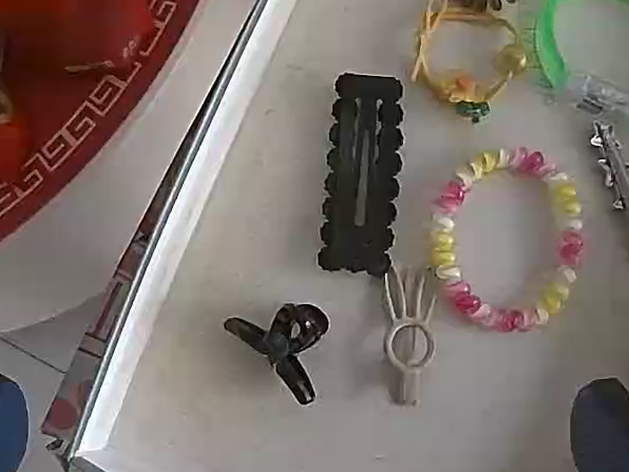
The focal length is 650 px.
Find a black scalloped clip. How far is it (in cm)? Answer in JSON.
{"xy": [361, 183], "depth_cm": 24.8}
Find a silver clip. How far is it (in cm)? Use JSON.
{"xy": [625, 197], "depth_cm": 24.3}
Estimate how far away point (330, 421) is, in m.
0.230
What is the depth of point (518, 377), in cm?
22.9
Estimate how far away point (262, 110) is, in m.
0.268
